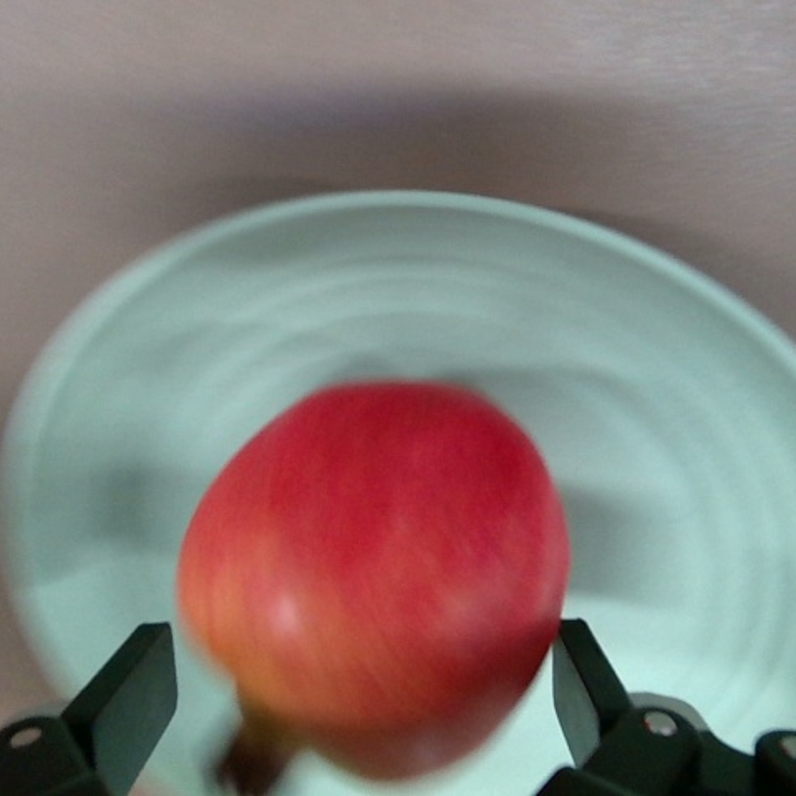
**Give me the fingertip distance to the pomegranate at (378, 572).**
Around 2.0 in to the pomegranate at (378, 572).

